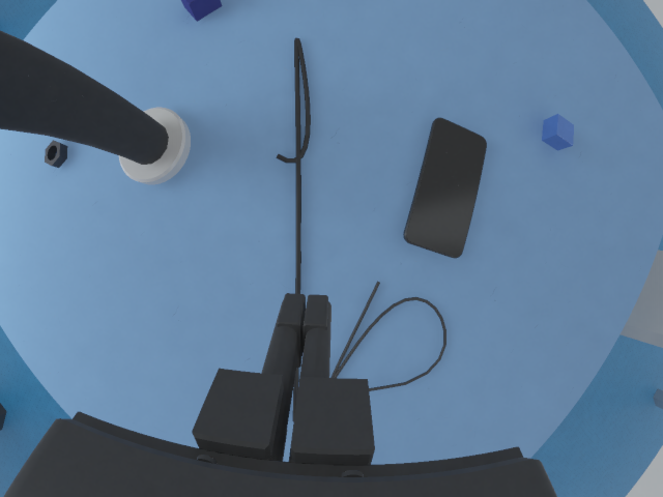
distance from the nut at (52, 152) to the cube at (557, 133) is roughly 27 inches
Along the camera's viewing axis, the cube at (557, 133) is 13 inches out.
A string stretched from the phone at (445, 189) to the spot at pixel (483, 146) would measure 3 inches.
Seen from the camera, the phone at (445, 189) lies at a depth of 13 inches.
